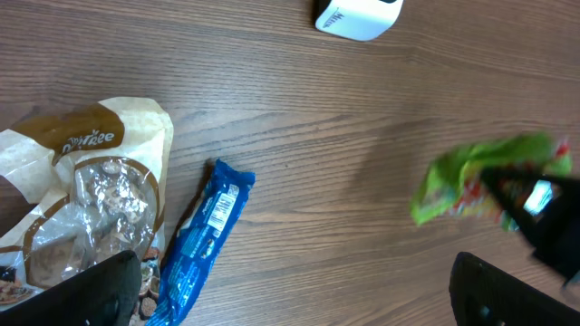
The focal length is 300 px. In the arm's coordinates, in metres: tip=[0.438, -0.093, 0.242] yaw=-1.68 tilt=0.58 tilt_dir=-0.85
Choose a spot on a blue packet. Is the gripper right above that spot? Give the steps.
Blue packet: at (204, 231)
Where the gripper would land: (198, 185)
Offset right in the image: about 0.002 m
Offset up in the image: about -0.042 m
Image right, in the arm's axes = (cos(yaw), sin(yaw)) = (cos(-1.68), sin(-1.68)) = (-0.109, -0.994)
Image up, in the arm's axes = (-sin(yaw), cos(yaw)) = (0.994, -0.109)
Move = offset right * image right + offset up * image up = 0.002 * (-0.109, -0.994) + (-0.042) * (0.994, -0.109) = (-0.042, 0.003) m
New position = tip + move = (0.438, -0.093) + (-0.042, 0.003) = (0.396, -0.090) m
Length of the move = sqrt((-0.042)^2 + 0.003^2) = 0.042 m
Lined up (within 0.02 m)? 0.042 >= 0.02, so no
